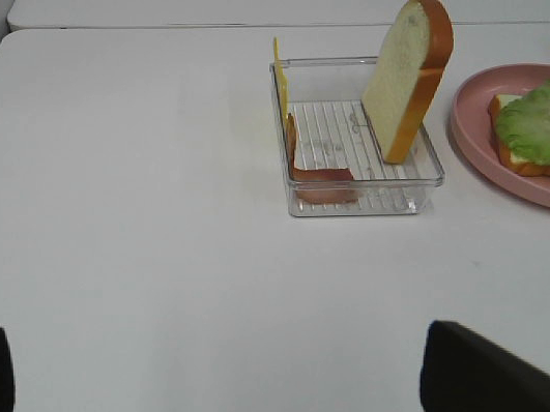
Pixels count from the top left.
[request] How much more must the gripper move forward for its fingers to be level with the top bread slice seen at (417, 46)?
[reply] 37.0 centimeters more.
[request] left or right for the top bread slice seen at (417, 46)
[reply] Confirmed: right.
